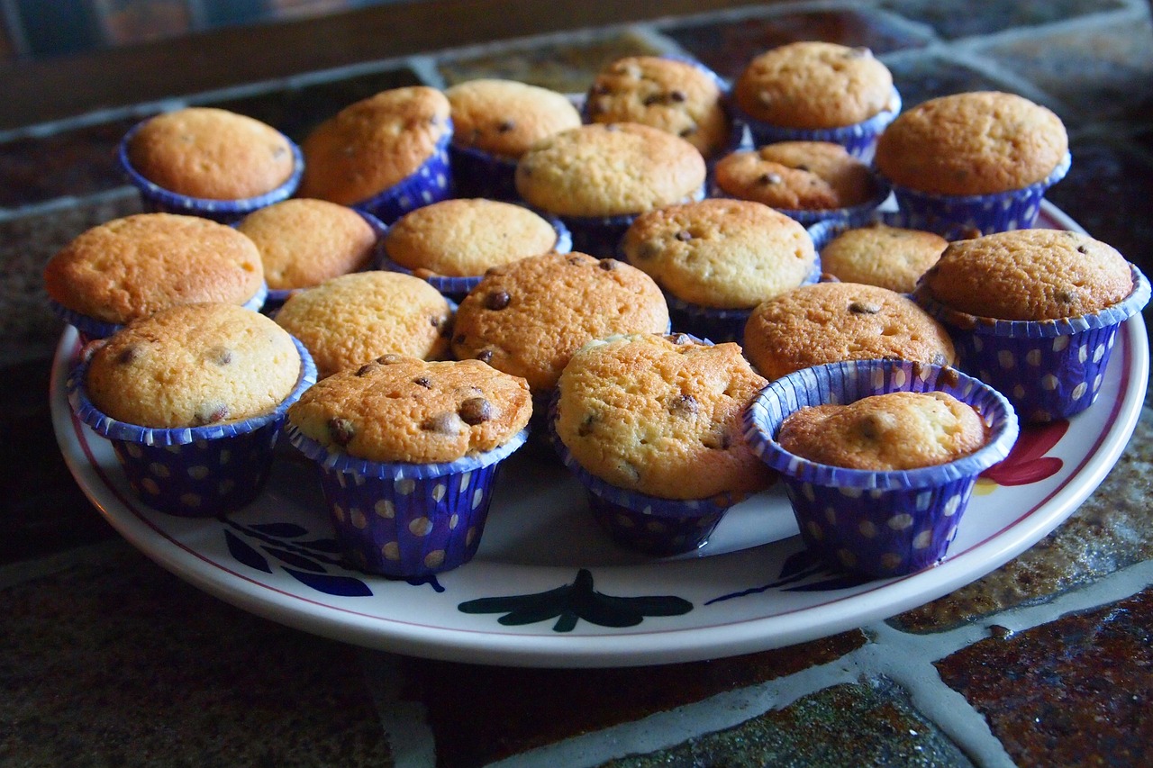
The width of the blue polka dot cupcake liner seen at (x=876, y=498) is six centimetres.
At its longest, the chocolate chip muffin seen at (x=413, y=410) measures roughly seven centimetres.
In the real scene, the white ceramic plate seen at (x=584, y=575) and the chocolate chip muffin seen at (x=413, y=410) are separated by six centimetres, point to point.
